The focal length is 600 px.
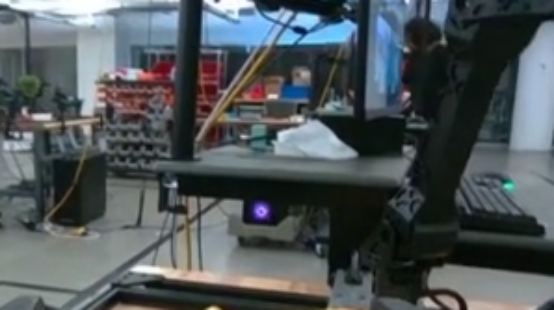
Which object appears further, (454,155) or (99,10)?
(99,10)

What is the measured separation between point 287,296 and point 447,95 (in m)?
0.32

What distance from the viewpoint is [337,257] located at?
100.1cm

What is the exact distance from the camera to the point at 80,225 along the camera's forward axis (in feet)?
13.37

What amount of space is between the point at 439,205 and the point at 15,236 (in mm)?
3583

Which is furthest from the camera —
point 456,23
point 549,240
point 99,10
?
point 99,10

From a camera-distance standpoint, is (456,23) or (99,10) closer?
(456,23)

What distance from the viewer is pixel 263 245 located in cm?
363.8

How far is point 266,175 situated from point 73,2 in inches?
182.92

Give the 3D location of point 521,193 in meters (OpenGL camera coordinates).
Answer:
(0.471, -0.082, -1.299)

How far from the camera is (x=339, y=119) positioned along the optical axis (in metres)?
1.31

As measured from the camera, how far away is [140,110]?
4604mm

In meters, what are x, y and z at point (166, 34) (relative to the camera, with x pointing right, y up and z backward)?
(-0.961, 1.037, -5.220)

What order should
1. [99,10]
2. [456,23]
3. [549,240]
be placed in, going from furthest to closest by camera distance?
[99,10] → [549,240] → [456,23]

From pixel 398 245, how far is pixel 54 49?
5013 mm

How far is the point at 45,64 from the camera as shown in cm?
512.7

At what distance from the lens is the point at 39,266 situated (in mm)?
3207

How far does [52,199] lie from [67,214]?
0.16 metres

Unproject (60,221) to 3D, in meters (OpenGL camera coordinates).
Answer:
(-1.530, -0.466, -4.066)

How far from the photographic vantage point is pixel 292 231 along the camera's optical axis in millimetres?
3683

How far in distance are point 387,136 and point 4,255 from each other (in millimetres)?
2829

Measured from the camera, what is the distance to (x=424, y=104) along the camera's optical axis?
28.15 inches

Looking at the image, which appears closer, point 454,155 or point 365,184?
point 454,155
